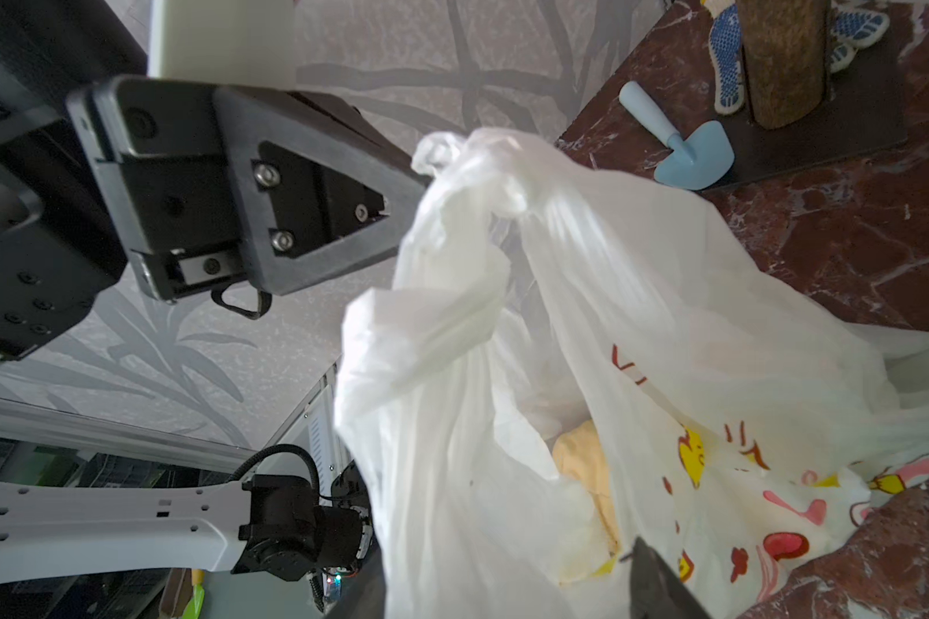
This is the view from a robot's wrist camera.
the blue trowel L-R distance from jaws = Right 7.4 in
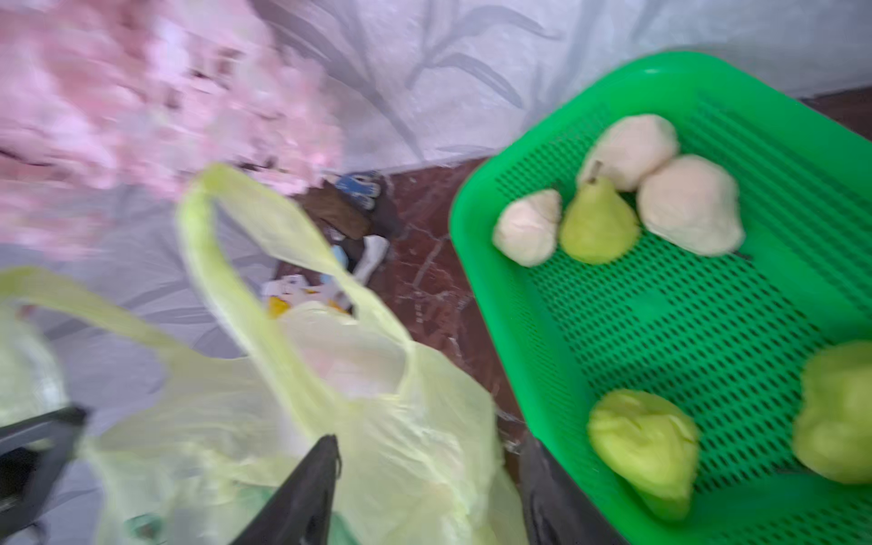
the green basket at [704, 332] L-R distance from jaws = Right 9.8 in
